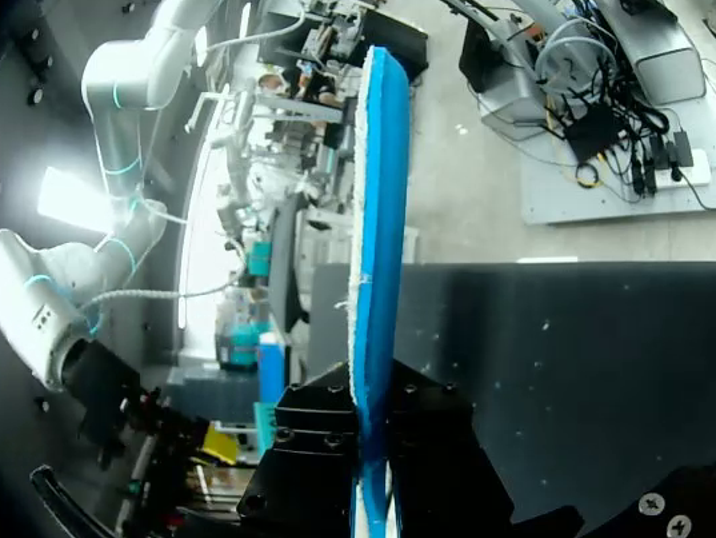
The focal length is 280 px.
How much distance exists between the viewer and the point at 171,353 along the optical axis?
447.6 centimetres

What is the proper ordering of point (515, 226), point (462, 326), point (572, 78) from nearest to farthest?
point (462, 326) < point (572, 78) < point (515, 226)

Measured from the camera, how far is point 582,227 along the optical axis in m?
0.70

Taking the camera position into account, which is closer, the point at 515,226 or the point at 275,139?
the point at 515,226

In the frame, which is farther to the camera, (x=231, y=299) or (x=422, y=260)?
(x=231, y=299)

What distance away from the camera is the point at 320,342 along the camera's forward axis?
2.197 ft

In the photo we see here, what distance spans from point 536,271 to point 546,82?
72.6cm

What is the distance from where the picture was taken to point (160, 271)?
4.19m

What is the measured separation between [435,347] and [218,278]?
520.7 centimetres

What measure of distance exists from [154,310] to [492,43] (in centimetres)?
567.2

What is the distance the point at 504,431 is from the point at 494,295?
0.375 feet

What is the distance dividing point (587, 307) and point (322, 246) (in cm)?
145.3

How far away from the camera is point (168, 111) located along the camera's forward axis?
10.966ft

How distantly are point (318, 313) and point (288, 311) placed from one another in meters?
0.71

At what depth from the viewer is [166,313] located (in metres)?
4.48

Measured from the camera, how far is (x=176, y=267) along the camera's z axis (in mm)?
4584

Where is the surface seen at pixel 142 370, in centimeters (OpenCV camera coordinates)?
(-388.6, 183.4, 371.4)

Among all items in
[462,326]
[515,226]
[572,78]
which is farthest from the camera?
[515,226]

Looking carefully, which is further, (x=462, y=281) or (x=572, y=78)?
(x=572, y=78)

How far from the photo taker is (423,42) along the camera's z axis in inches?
63.72

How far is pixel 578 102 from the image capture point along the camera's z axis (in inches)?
21.16

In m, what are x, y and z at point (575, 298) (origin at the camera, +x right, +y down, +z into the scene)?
(0.139, 0.020, 0.142)

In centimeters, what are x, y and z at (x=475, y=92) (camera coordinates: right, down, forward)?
(38.4, -58.5, 74.7)
